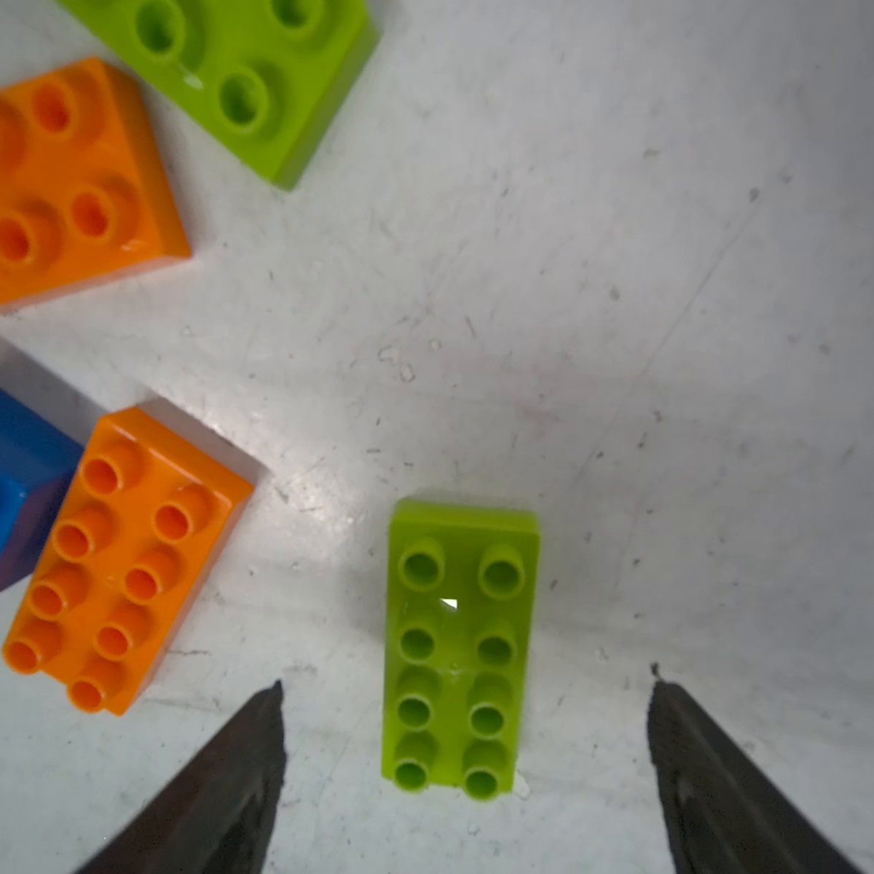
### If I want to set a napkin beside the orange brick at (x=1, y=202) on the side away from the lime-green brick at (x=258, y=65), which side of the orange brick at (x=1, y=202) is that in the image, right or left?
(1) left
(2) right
1

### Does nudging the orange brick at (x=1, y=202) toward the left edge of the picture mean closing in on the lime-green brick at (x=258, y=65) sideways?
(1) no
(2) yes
1

